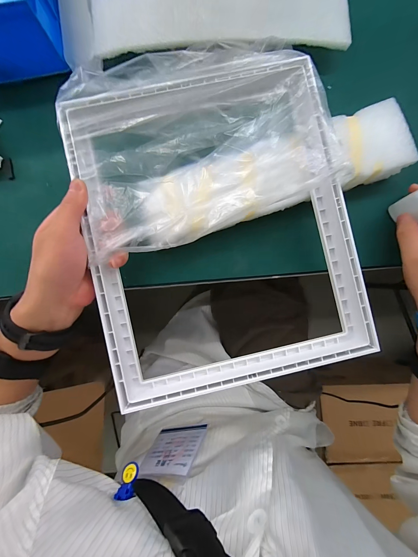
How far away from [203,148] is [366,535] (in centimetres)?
42.2

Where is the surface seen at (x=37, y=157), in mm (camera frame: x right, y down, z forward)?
(-243, -171, 339)

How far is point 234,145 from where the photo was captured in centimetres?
26.2

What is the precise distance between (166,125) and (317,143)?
0.163 m

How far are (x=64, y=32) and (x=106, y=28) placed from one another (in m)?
0.061

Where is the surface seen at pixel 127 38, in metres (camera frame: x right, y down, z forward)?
(-0.103, -0.306, 0.305)

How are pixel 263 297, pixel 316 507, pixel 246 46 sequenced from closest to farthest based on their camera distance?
1. pixel 316 507
2. pixel 246 46
3. pixel 263 297

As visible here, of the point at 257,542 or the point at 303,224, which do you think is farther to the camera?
the point at 303,224

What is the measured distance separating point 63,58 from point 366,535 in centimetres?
64.6

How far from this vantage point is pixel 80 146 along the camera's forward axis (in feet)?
0.813

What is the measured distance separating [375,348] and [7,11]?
0.538 m

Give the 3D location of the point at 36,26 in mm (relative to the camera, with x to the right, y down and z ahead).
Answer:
(-203, -296, 281)

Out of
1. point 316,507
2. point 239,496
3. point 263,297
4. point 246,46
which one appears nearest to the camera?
point 239,496

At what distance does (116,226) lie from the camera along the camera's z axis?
23.7 centimetres

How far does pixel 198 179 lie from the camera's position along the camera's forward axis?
9.65 inches

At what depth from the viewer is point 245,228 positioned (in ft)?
1.017

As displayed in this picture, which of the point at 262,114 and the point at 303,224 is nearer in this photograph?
the point at 262,114

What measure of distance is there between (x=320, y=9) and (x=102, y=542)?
0.594 metres

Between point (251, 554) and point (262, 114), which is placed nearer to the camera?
point (251, 554)

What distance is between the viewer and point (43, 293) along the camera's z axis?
215 mm

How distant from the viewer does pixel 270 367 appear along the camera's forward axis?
0.251 metres

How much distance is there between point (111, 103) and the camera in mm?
250

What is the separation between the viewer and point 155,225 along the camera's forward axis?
23.4cm
